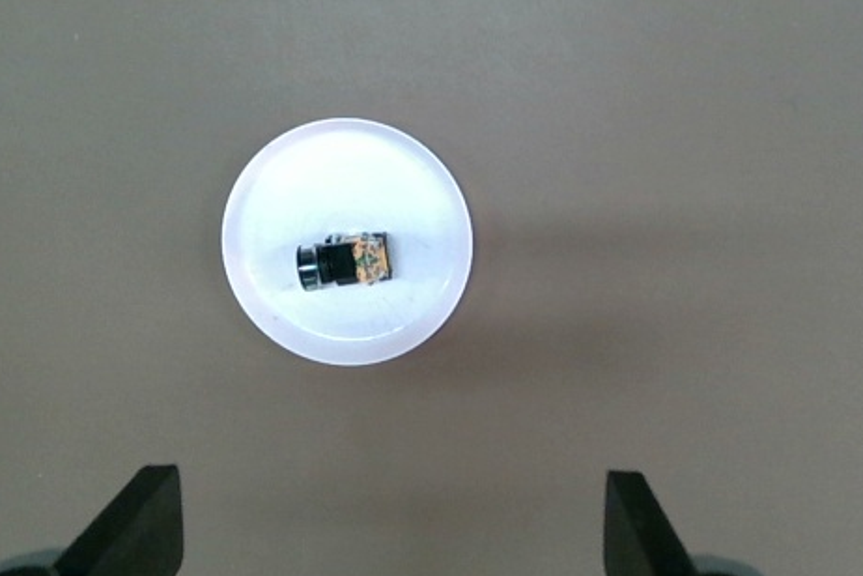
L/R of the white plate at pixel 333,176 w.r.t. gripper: Left.
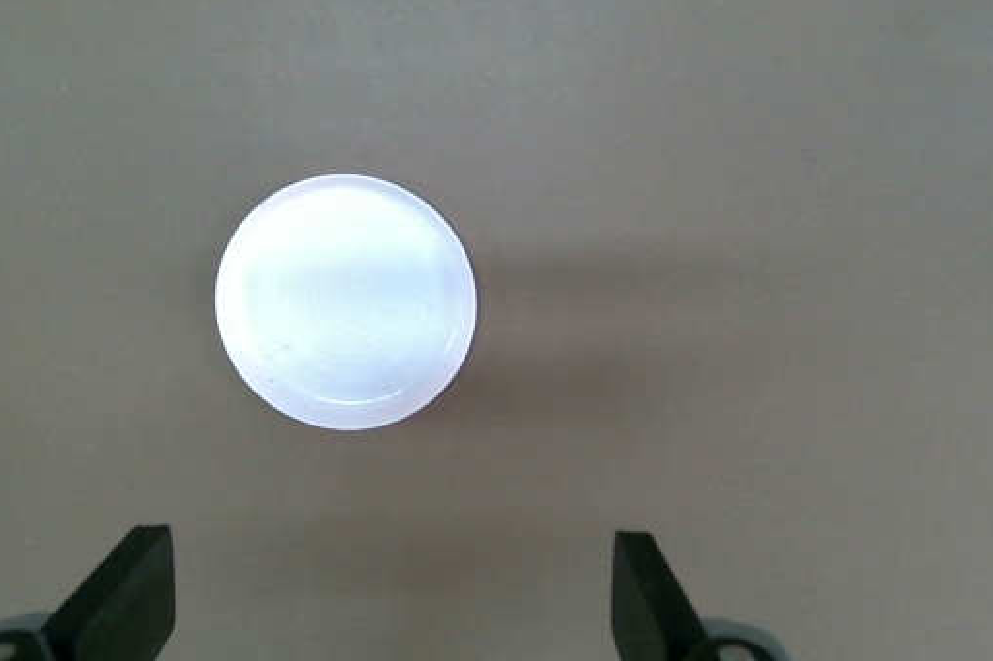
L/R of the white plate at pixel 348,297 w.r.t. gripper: Left.
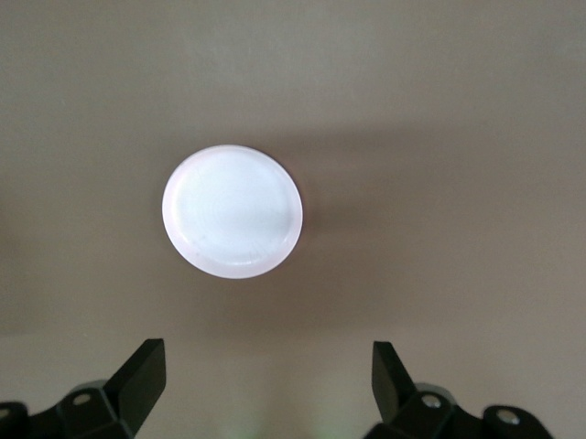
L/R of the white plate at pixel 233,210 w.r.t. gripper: Left.
